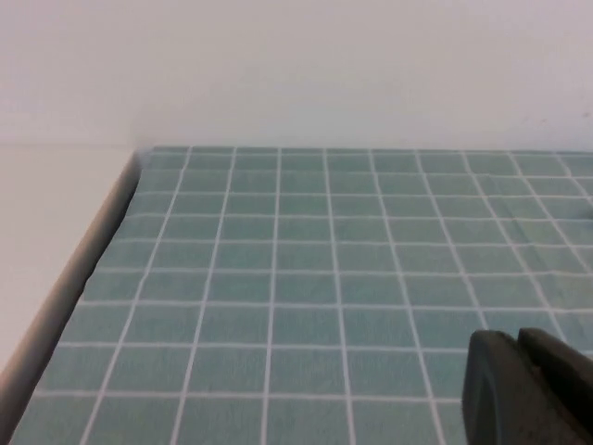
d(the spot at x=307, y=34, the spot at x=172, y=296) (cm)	29
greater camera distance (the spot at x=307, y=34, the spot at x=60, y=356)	spot at x=307, y=34
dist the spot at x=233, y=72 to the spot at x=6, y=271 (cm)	28
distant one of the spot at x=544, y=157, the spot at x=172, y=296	spot at x=544, y=157
